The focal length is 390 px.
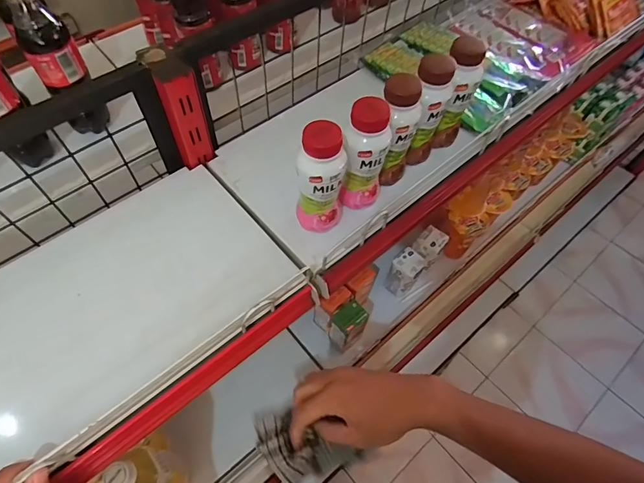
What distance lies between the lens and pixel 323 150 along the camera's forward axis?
1.257 ft

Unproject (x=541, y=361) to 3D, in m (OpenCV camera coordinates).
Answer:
(0.783, 0.432, 1.483)

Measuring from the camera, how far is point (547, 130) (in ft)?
2.635

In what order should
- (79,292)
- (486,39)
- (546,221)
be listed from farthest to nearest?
1. (546,221)
2. (486,39)
3. (79,292)

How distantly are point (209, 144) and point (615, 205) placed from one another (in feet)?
6.675

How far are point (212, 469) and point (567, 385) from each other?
1347mm

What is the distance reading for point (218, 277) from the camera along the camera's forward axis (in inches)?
18.47

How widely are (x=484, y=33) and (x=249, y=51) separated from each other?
404 millimetres

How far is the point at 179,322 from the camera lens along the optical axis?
0.445 metres

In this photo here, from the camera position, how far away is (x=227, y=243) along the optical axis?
0.487m

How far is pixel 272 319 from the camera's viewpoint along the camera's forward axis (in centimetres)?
44.2

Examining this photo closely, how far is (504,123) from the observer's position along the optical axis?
0.558m

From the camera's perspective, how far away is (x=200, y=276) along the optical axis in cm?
46.8

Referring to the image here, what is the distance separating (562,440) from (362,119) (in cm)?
36.0

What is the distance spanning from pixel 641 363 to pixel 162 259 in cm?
178.9

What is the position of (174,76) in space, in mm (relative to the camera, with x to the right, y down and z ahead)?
(-165, -184, 424)

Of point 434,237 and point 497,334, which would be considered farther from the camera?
point 497,334

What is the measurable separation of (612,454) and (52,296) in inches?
23.30

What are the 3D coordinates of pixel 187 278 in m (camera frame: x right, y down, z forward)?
(-0.164, 0.045, 0.464)

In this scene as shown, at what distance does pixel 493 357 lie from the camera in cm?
147.7

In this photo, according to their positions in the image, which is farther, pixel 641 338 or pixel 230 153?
pixel 641 338

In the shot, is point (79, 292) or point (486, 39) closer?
point (79, 292)

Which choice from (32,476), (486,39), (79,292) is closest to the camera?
(32,476)
